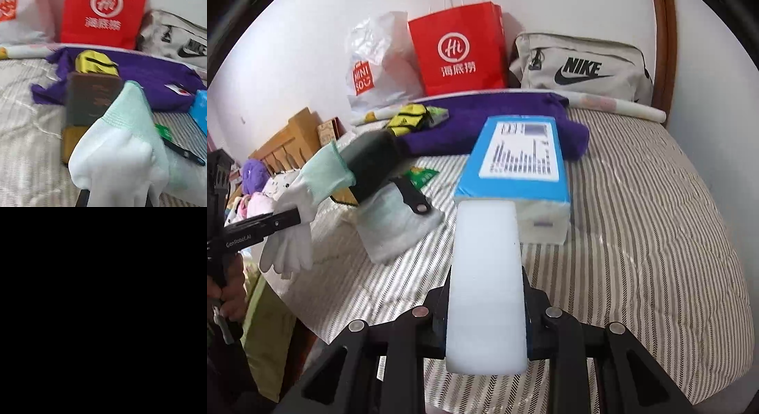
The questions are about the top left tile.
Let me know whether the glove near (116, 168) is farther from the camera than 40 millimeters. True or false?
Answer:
True
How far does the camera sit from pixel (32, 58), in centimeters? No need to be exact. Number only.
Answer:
44
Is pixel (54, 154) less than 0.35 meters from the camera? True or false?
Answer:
True
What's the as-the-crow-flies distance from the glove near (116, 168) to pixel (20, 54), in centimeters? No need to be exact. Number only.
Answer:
42
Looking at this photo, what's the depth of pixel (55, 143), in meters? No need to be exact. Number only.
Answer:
0.22
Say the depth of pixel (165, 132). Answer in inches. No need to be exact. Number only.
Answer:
11
